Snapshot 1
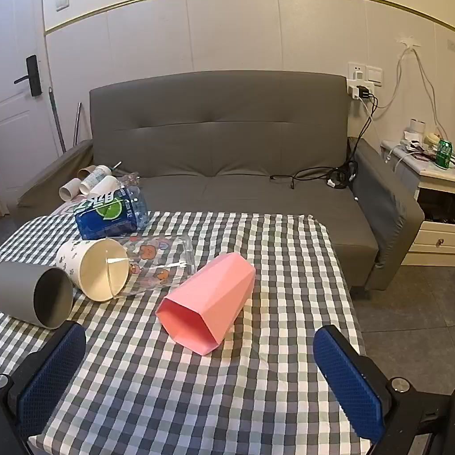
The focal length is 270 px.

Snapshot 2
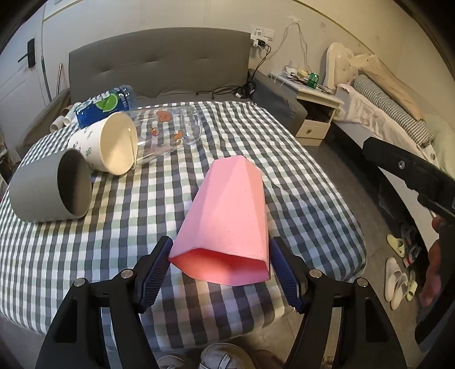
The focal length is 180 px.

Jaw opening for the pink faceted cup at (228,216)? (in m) 0.053
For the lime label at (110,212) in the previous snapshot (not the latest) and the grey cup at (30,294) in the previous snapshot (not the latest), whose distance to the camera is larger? lime label
